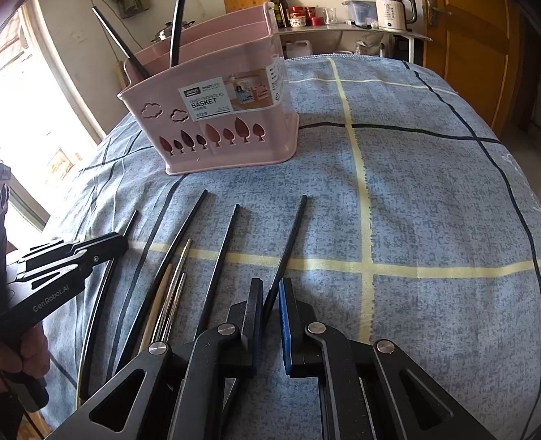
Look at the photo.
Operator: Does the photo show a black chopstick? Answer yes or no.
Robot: yes
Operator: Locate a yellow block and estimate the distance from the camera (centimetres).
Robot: no yellow block in view
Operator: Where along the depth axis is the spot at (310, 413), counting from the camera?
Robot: 8.0 cm
